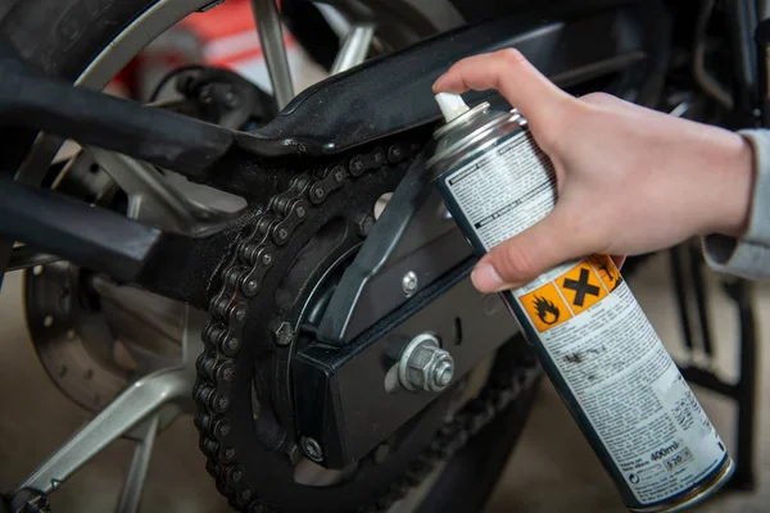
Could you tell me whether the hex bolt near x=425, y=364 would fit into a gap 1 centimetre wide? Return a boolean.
False
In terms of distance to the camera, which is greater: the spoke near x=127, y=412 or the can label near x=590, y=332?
The spoke.
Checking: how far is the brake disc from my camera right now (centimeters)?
75.1 centimetres.
